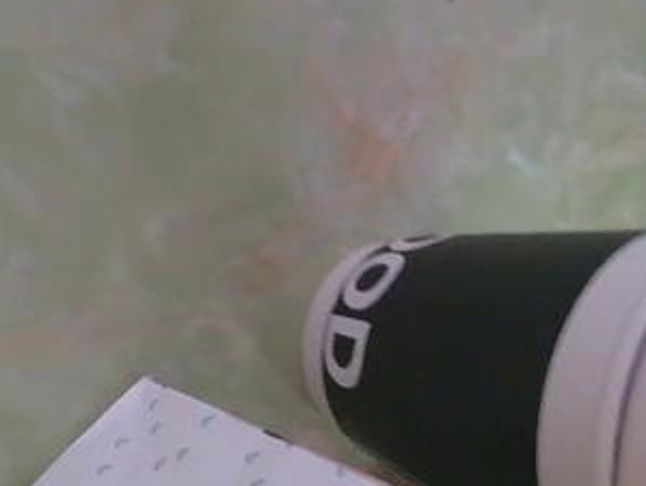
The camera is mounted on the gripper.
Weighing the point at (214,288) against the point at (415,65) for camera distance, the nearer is the point at (214,288).
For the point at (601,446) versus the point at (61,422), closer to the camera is the point at (601,446).
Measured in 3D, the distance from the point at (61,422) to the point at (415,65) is 148 millimetres.
